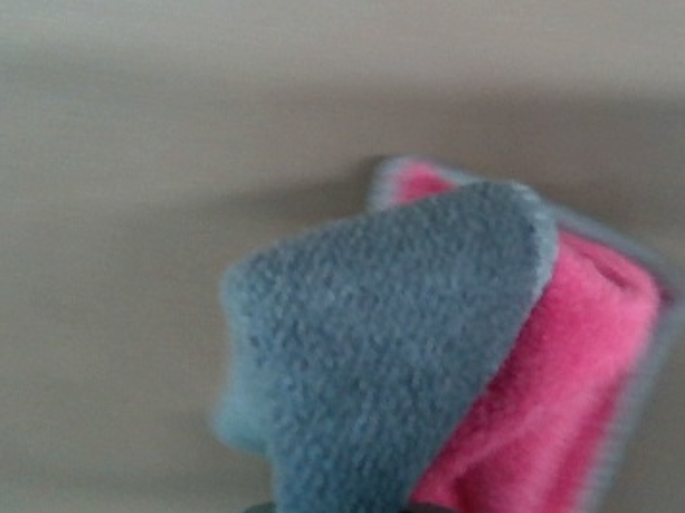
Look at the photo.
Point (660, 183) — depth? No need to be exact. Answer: 15cm
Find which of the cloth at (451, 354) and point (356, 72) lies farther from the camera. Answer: point (356, 72)
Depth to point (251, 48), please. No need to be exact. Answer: 15cm
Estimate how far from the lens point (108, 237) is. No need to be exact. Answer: 17cm
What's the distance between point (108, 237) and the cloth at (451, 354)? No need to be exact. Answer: 8cm
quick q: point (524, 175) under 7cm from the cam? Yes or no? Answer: no
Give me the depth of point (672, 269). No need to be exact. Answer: 16cm
